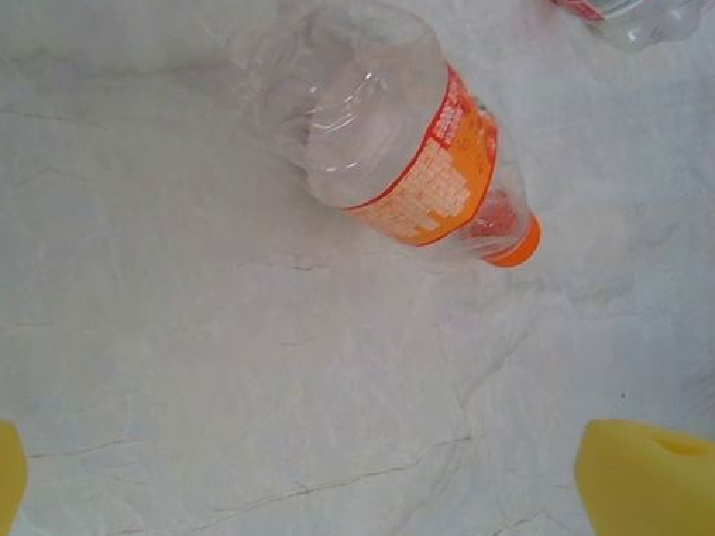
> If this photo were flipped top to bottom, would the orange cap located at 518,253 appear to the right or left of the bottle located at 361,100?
right
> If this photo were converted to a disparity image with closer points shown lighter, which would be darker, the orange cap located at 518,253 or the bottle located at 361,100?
the orange cap
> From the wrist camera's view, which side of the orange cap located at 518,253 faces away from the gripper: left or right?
right
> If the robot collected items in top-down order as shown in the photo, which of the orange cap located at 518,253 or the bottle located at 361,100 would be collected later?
the orange cap
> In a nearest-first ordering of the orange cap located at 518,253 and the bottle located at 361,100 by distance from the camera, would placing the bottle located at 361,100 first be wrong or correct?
correct
